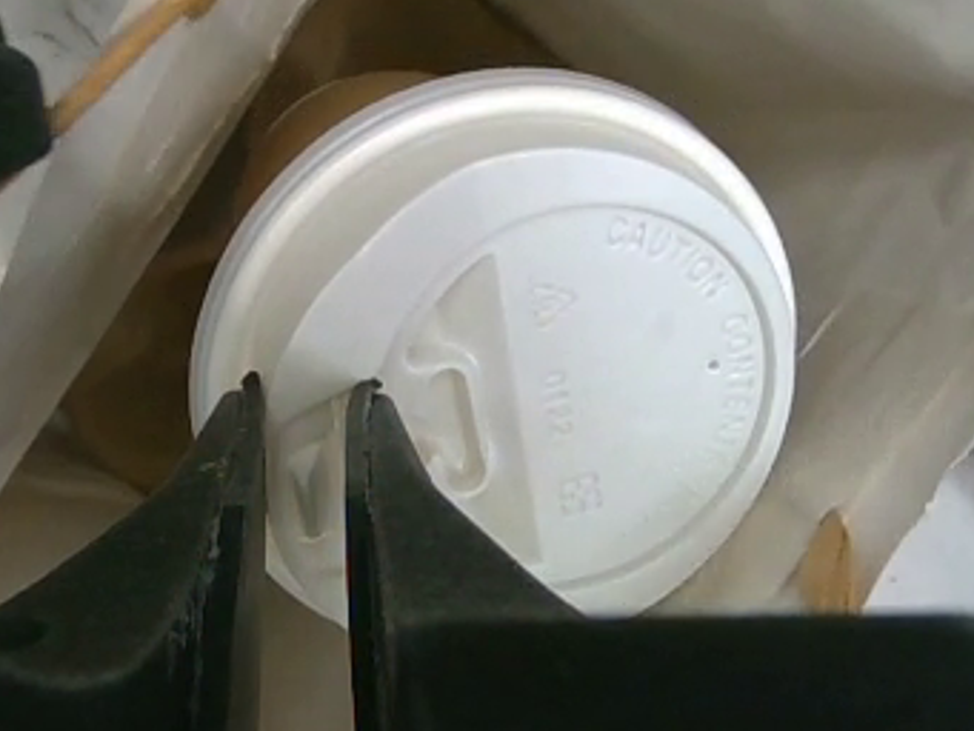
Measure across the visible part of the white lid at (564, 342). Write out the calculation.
Real size ≈ 8.3 cm
Opposite edges: (197, 353), (793, 336)
Size in the image = √((793 - 197)² + (353 - 336)²) = 596 px
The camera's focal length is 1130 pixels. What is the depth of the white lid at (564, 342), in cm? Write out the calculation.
Distance from the camera = focal length · real size / size in the image = 1130 · 8.3 / 596 = 15.7 cm
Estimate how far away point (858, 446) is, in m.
0.165
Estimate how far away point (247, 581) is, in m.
0.107
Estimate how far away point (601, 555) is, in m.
0.164
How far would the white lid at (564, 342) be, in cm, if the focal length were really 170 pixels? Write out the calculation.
Distance from the camera = focal length · real size / size in the image = 170 · 8.3 / 596 = 2.4 cm
